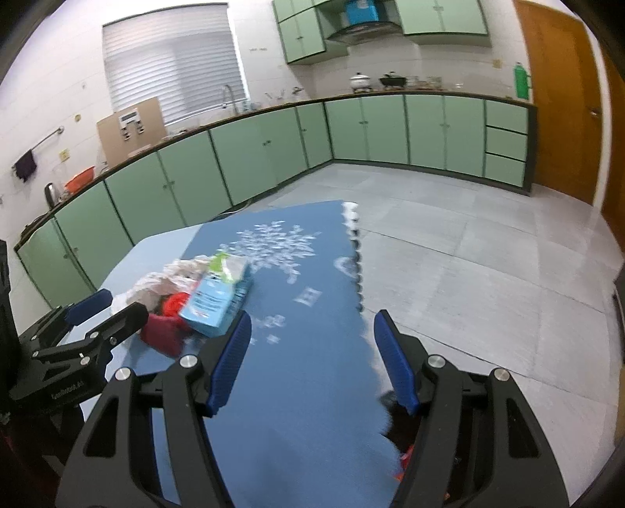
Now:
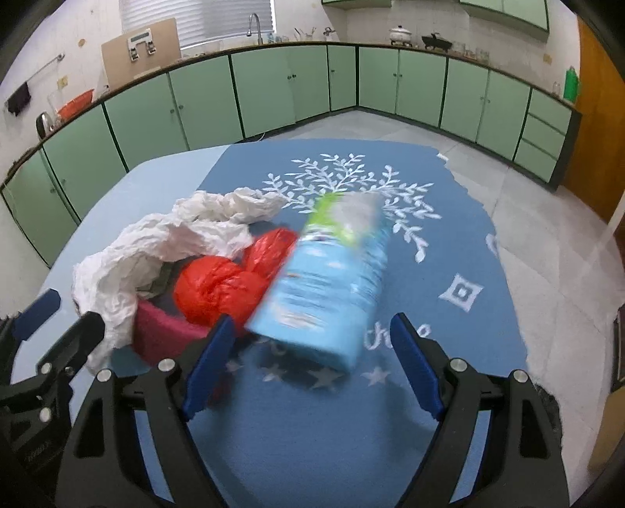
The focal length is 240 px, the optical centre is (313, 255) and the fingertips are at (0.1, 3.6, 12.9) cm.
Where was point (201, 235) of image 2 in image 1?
[176, 284]
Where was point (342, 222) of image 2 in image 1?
[225, 269]
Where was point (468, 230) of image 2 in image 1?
[328, 259]
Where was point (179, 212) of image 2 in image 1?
[166, 271]
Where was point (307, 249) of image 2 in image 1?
[207, 282]
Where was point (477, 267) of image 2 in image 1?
[325, 280]
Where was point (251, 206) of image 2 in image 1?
[205, 265]
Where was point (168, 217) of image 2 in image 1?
[160, 274]
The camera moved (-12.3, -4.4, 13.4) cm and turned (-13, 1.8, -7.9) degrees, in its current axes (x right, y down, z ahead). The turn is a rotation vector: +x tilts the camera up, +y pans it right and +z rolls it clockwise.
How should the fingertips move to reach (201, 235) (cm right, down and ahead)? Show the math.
Match in image 1: (176, 284)
Lens distortion: too large to triangulate
Depth by eye ≈ 15.5 cm
Right of the camera ≈ -7.9 cm
Down from the camera ≈ -1.4 cm
Offset = (right, down, depth) − fingertips = (-7.9, -1.4, 15.5) − (0.1, 3.6, 12.9) = (-8.0, -5.0, 2.6) cm
Would the fingertips close on that exact spot? no
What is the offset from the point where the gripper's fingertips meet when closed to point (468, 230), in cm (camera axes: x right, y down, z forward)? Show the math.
Match in image 1: (328, 259)
Lens distortion: too large to triangulate
Depth by eye ≈ 18.1 cm
Right of the camera ≈ 13.9 cm
Down from the camera ≈ -2.3 cm
Offset = (right, down, depth) − fingertips = (13.9, -2.3, 18.1) − (0.1, 3.6, 12.9) = (13.8, -5.9, 5.2) cm
Would the fingertips close on that exact spot? no
